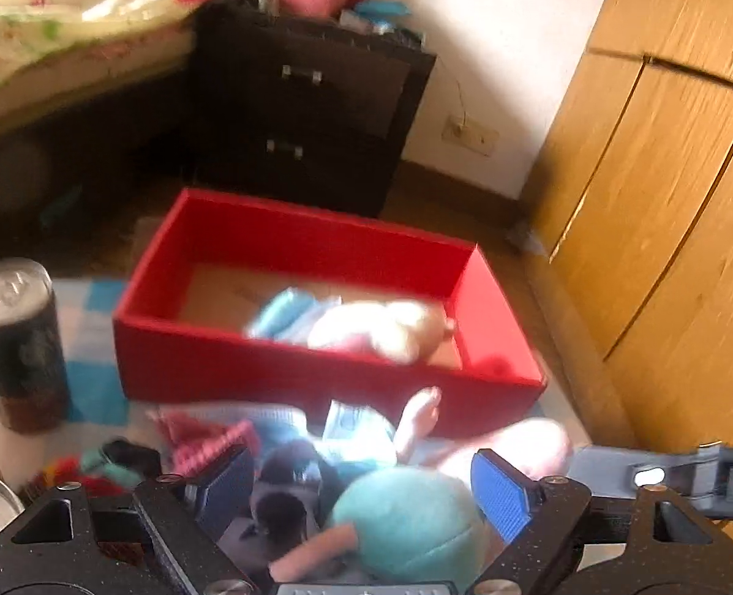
Depth-wise, how much farther is point (x=389, y=341) than point (x=483, y=480)?
[A] 58.2cm
[B] 28.3cm
[C] 13.8cm
[D] 6.7cm
Answer: [C] 13.8cm
How far from the camera would you say point (x=253, y=435) is?
[A] 8.3cm
[B] 13.4cm
[C] 21.5cm
[D] 5.1cm
Answer: [C] 21.5cm
Is point (x=319, y=201) nearer the camera than point (x=35, y=71), or is it the reverse?
[A] point (x=319, y=201)
[B] point (x=35, y=71)
Answer: [B] point (x=35, y=71)
the camera and point (x=283, y=4) more than 40cm apart?
[A] No
[B] Yes
Answer: [B] Yes
